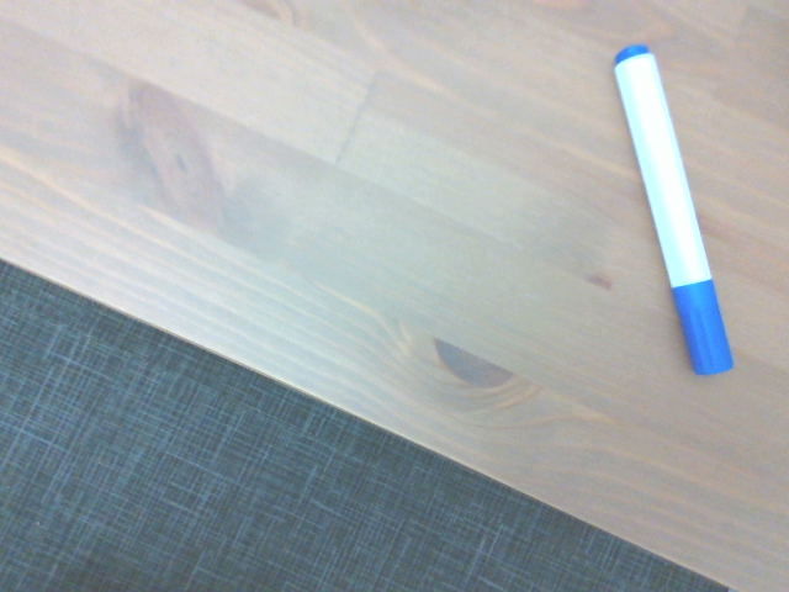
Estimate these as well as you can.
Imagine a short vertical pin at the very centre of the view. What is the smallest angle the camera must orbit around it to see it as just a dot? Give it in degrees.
6
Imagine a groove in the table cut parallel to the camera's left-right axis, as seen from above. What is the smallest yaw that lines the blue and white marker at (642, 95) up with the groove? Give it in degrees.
77
